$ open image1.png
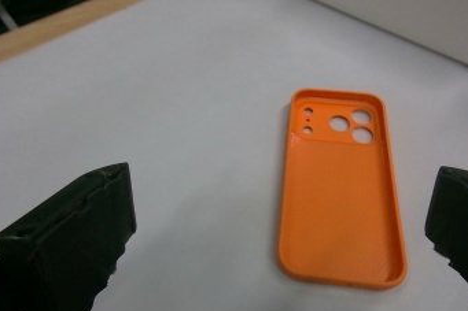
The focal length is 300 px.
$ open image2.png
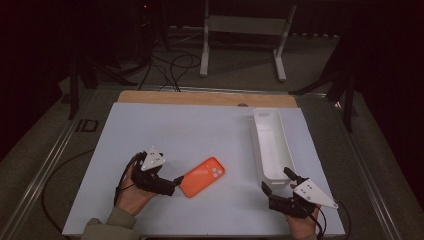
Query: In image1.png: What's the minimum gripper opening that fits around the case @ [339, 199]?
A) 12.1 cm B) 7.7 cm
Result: B
